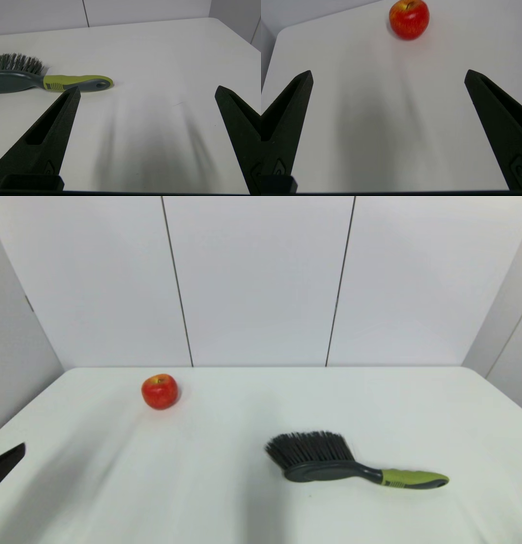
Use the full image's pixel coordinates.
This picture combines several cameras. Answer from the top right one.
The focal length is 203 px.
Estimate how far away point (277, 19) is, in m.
0.55
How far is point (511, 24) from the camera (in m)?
0.40
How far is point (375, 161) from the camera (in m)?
0.30
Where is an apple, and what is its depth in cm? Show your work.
Position in the image: (409, 17)
Endpoints: (388, 18), (429, 18)
Size in pixels = 429 - 388 = 41 px
True size ~ 7.9 cm
Distance from the camera = focal length * true size / size in pixels = 203 * 7.9 / 41 = 39.1 cm
